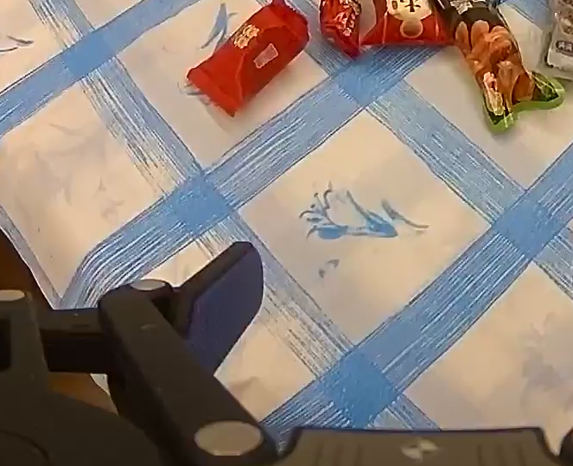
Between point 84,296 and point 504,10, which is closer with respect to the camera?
point 84,296

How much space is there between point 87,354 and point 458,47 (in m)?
0.288

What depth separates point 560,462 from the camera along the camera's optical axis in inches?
2.32

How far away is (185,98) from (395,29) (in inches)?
4.73

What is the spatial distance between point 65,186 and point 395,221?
0.174 m

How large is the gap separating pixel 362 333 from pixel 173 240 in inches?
3.98

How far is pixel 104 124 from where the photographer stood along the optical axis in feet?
1.124

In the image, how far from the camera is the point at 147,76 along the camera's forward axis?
1.153ft

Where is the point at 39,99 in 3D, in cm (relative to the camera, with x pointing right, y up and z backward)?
(-14.7, 7.0, -35.3)

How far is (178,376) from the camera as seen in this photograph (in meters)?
0.078

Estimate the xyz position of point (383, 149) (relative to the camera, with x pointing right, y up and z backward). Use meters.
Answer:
(0.049, 0.042, -0.321)

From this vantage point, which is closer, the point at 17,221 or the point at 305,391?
the point at 305,391

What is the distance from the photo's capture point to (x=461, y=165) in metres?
0.314

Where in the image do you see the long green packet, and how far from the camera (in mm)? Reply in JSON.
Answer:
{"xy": [492, 39], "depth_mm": 309}

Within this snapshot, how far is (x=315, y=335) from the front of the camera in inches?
11.51

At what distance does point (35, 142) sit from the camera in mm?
344

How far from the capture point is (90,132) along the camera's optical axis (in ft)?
1.122

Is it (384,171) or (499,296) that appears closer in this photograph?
(499,296)
